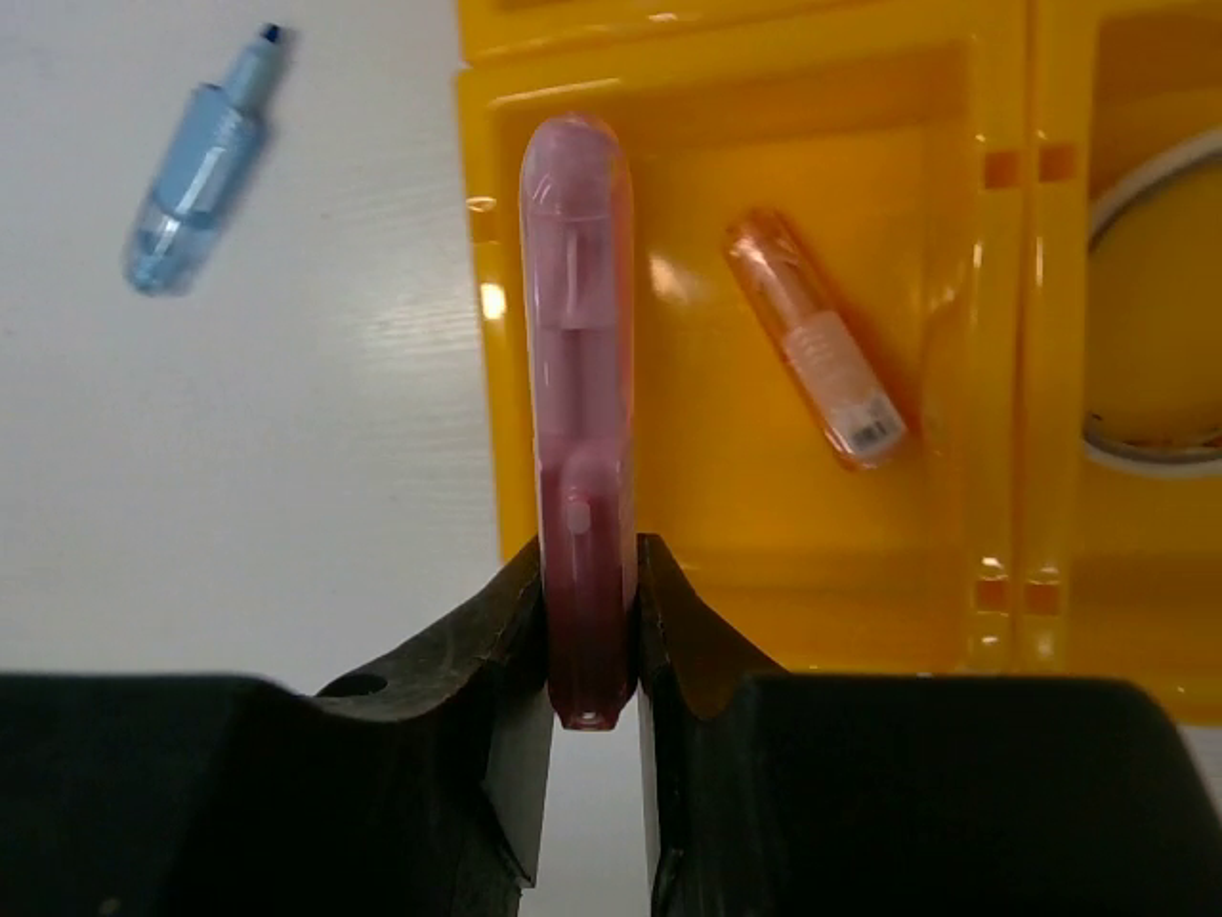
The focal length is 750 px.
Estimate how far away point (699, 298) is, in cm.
24.1
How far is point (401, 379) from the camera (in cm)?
27.7
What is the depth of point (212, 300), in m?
0.293
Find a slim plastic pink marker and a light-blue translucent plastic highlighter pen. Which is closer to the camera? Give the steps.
Slim plastic pink marker: pixel (575, 170), depth ≈ 8.0 cm
Light-blue translucent plastic highlighter pen: pixel (218, 142), depth ≈ 26.4 cm
Comparison: 8.0 < 26.4
Answer: slim plastic pink marker
